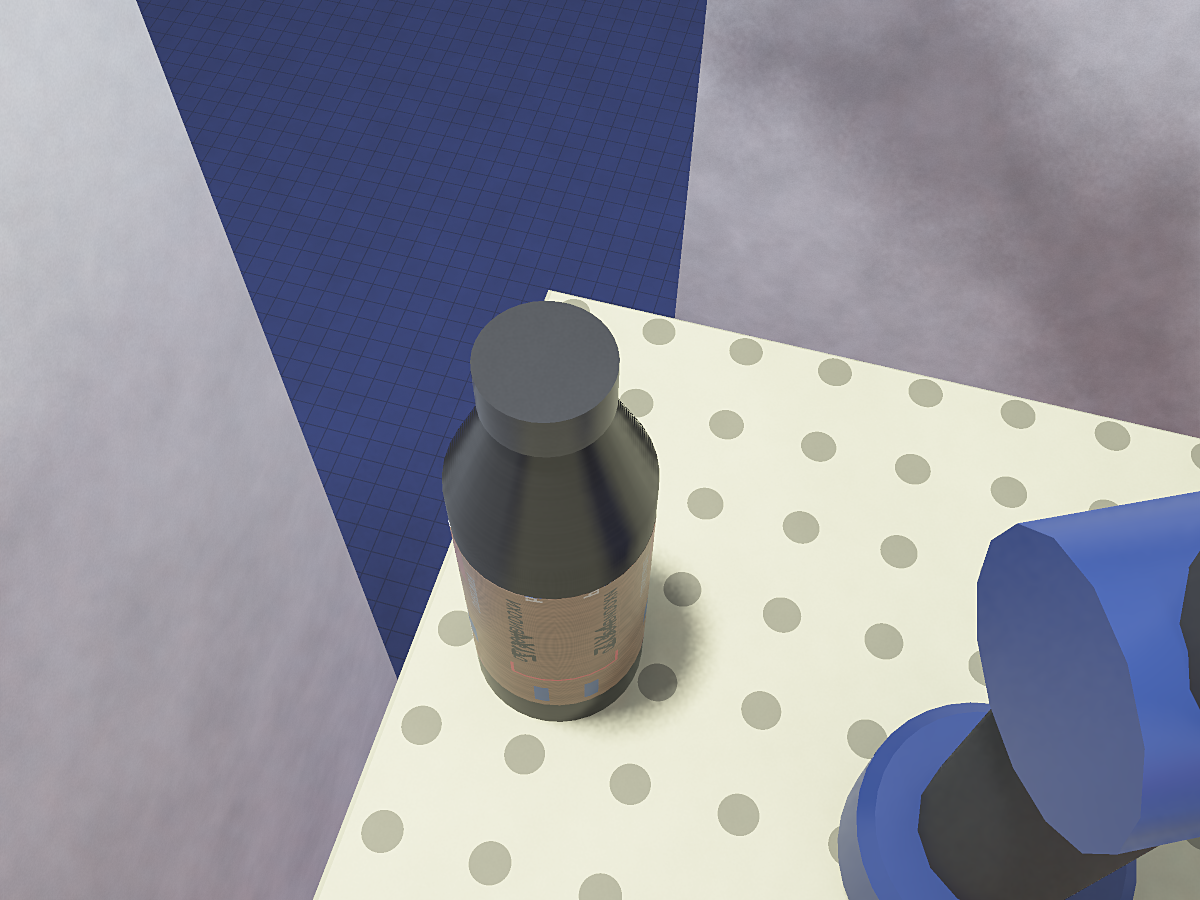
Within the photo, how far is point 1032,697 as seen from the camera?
204mm

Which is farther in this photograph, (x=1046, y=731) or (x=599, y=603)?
(x=599, y=603)

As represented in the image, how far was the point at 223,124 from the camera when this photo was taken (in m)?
1.75

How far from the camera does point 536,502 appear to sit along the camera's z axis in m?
0.25

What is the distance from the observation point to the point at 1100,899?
29.5 cm

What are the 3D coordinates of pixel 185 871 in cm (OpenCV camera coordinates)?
(-20.9, 21.2, 60.2)

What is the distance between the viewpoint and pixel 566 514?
256 mm

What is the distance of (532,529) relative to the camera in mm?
258

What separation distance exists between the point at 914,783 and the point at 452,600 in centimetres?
14.8

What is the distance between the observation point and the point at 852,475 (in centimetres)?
39.8

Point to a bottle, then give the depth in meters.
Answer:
[552,513], 0.255 meters

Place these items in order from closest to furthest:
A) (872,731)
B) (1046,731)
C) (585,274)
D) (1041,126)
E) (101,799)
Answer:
1. (1046,731)
2. (872,731)
3. (101,799)
4. (1041,126)
5. (585,274)

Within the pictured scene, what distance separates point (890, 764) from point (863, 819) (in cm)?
1.6

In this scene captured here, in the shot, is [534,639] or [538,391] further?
[534,639]

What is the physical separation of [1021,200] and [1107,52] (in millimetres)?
128

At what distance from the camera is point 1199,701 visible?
17.0 cm

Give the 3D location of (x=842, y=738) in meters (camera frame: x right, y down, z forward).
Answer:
(0.071, 0.085, 0.352)
